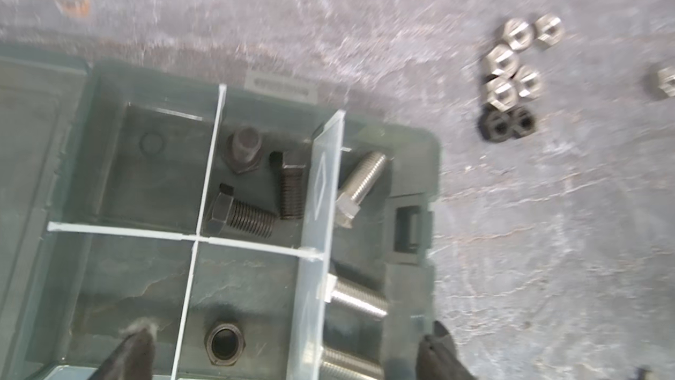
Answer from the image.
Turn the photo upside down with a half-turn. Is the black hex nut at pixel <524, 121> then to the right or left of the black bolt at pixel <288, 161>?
Left.
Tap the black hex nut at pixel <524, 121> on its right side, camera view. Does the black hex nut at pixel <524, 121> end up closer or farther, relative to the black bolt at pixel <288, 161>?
Closer.
